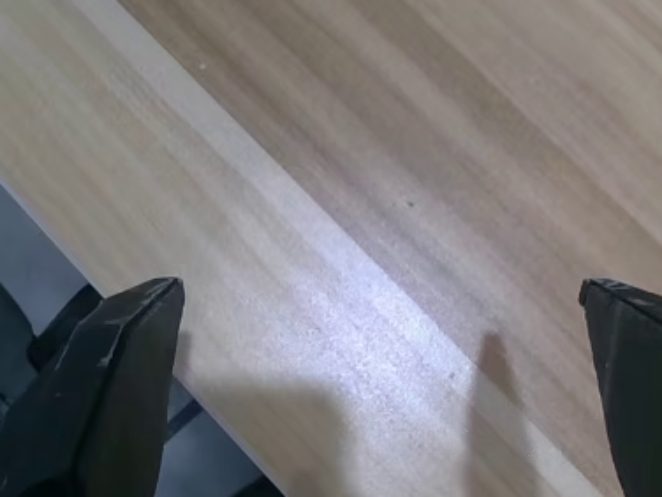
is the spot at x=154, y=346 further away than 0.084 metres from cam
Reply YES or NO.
YES
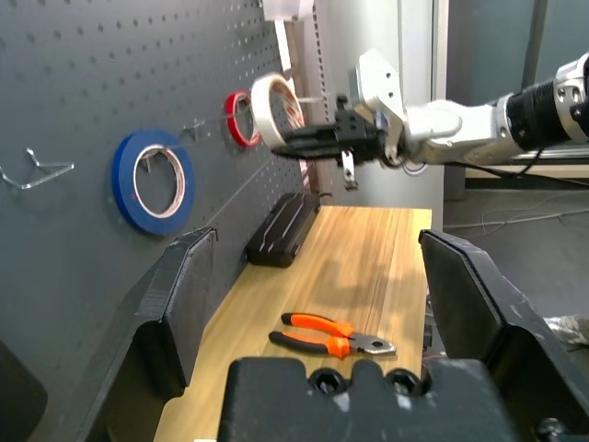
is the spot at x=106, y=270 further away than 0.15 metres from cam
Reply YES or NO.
YES
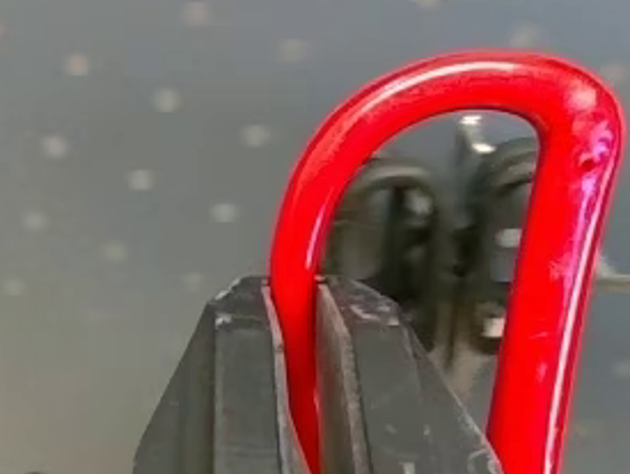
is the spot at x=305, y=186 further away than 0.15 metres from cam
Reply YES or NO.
NO
